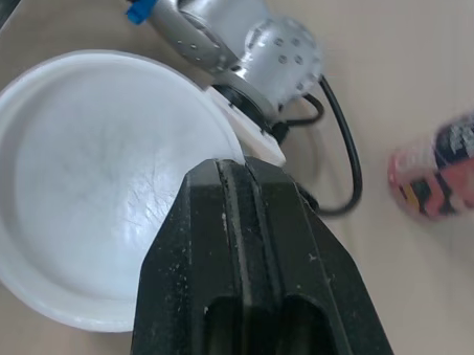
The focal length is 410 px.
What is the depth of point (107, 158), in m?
0.10
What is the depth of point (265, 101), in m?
0.24
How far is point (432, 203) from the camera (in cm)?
30.6
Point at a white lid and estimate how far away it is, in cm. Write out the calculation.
Pixel: (84, 150)
Endpoints: (12, 290), (162, 65)
Size in the image = √((162 - 12)² + (290 - 65)²) = 270 px
Real size ≈ 6.1 cm
Distance from the camera = focal length × real size / size in the image = 410 × 6.1 / 270 = 9.3 cm
